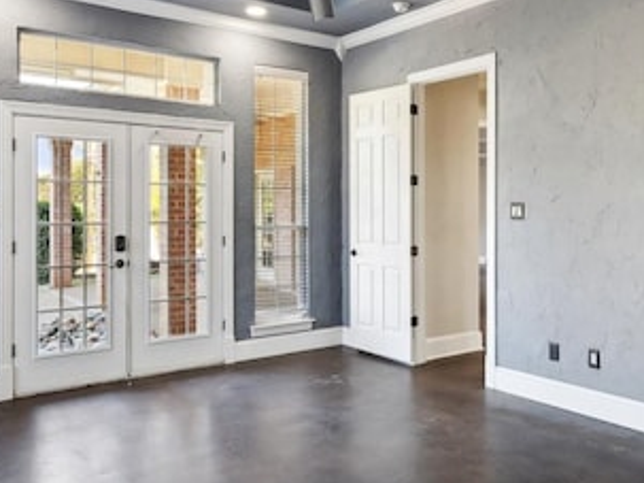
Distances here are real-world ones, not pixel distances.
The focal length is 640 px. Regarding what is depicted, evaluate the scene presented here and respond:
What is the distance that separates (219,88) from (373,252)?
2.00 metres

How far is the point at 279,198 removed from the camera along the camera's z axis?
6069 mm

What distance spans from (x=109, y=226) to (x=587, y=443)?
3.75m

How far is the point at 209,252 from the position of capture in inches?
223

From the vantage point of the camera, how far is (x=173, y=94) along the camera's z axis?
5476 mm

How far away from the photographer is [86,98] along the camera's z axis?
503 cm

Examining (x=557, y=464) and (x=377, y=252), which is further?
(x=377, y=252)

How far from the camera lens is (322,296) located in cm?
627

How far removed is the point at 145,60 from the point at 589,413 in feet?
14.2

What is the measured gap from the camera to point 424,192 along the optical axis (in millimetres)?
5598

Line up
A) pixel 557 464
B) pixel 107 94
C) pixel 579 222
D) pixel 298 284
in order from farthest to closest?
pixel 298 284
pixel 107 94
pixel 579 222
pixel 557 464

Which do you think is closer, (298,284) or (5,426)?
(5,426)

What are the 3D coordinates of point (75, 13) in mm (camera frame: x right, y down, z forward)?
(-1871, -1744, 4955)

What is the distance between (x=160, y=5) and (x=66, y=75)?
0.94 m

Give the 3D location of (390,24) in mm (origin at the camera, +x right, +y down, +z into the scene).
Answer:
(610, -1921, 5574)

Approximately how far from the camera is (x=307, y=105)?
613 cm

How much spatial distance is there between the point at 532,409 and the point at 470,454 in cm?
95

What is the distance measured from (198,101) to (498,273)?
2.93m

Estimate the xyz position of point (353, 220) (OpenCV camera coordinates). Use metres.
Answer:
(0.32, -0.21, 6.12)

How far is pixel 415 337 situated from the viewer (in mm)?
5588

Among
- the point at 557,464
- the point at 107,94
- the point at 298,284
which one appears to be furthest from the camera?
the point at 298,284

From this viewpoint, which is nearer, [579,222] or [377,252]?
[579,222]

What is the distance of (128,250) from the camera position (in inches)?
206
